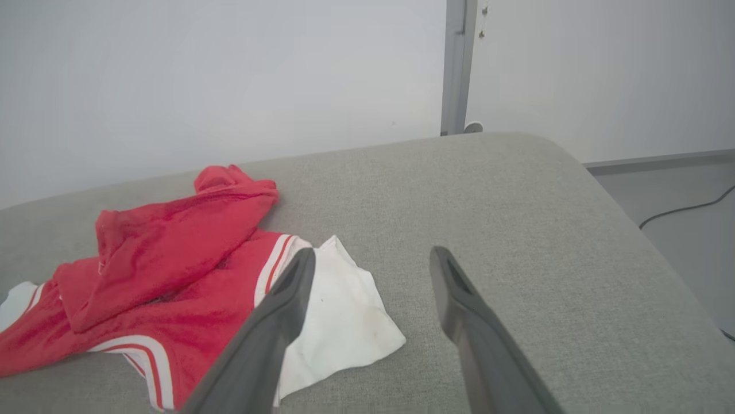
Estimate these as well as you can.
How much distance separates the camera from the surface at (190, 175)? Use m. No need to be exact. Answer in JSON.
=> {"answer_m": 0.46}
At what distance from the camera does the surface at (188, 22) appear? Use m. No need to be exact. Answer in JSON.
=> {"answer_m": 0.45}
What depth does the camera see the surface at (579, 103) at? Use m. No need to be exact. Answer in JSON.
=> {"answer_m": 0.67}
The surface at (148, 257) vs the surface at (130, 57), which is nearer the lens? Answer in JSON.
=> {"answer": "surface at (148, 257)"}
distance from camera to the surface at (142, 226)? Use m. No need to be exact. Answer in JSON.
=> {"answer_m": 0.28}
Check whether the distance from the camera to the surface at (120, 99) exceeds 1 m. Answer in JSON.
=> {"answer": false}
